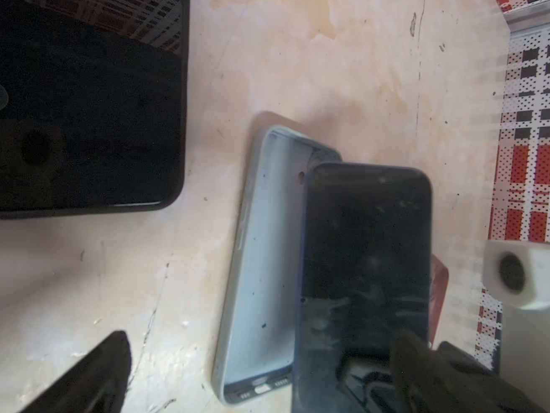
**How far to go forward till I'm level with the phone at [63, 15] (inches)?**
1.9

**Horizontal and vertical move so the jaws point at the phone at [63, 15] (inches)?**
left: 2.5; up: 3.7

